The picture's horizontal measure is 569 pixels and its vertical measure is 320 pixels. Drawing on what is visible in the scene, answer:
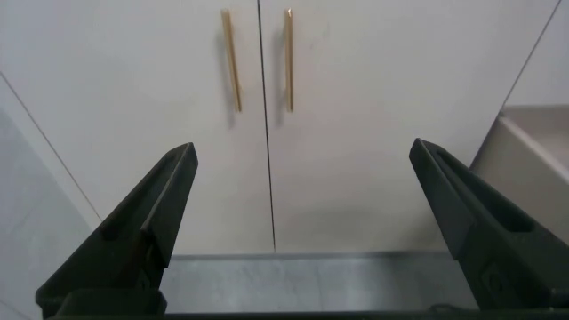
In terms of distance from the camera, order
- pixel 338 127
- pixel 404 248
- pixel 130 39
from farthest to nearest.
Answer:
pixel 404 248, pixel 338 127, pixel 130 39

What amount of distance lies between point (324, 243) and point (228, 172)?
0.989ft

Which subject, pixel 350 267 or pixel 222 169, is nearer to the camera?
pixel 222 169

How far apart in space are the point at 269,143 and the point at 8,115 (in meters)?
0.417

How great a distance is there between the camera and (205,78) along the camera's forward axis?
1.298 feet

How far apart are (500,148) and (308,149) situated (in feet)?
1.136

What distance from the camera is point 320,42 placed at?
0.365m

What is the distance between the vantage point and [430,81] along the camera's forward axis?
0.408m

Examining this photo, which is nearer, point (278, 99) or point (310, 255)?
point (278, 99)

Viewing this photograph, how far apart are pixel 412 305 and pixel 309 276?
263mm

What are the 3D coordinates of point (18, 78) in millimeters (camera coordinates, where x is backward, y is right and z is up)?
(-394, -365, 115)

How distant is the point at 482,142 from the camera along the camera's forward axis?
0.492 m

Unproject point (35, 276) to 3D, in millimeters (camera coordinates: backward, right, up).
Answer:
(-499, -434, -200)

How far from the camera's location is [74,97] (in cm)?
41.1

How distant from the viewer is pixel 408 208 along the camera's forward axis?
0.600 m

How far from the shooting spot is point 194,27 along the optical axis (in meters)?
0.350

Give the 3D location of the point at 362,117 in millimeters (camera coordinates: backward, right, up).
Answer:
(-445, 122, 69)

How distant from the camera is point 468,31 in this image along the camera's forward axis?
0.364 metres

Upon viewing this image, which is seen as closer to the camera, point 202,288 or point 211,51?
point 211,51

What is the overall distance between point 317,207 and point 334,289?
0.285 metres

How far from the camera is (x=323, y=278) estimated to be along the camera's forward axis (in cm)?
75.0

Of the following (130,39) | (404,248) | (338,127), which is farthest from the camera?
(404,248)
